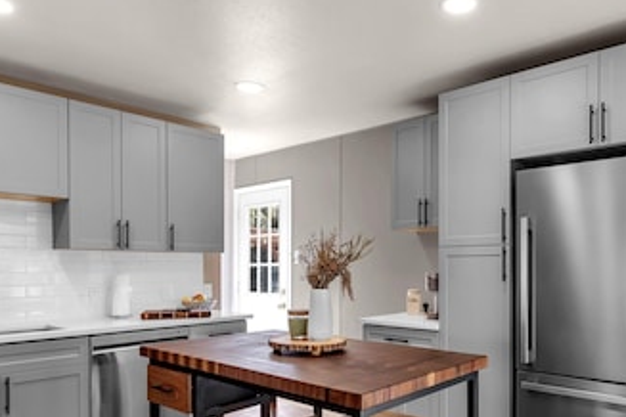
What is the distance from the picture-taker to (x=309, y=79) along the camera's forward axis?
3592 millimetres

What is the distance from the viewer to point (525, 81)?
9.88 ft

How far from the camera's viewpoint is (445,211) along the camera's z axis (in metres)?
3.37

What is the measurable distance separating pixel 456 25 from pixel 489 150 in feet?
2.45

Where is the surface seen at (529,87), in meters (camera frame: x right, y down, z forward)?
(1.16, -0.64, 3.00)

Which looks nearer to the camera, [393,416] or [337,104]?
[393,416]

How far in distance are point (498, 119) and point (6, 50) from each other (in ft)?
8.74

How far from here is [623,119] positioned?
8.59 ft

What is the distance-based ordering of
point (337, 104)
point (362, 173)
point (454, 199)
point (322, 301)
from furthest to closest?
point (362, 173) → point (337, 104) → point (454, 199) → point (322, 301)

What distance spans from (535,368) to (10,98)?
3296 mm

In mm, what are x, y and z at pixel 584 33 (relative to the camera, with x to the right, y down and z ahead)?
(1335, -850, 2755)

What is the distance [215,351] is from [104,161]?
2.09m

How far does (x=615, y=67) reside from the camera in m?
2.66

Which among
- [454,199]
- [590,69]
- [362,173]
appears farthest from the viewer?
[362,173]

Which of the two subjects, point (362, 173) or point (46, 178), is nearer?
point (46, 178)

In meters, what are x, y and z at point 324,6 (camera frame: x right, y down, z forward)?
(0.06, -0.88, 2.61)

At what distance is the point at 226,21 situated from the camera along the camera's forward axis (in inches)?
111

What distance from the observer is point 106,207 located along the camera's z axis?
12.7ft

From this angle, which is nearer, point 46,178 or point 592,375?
point 592,375

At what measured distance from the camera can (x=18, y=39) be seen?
3082 millimetres

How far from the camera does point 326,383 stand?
1.64 m

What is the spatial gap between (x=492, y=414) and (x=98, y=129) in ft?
9.90

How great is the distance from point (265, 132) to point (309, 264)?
286 cm
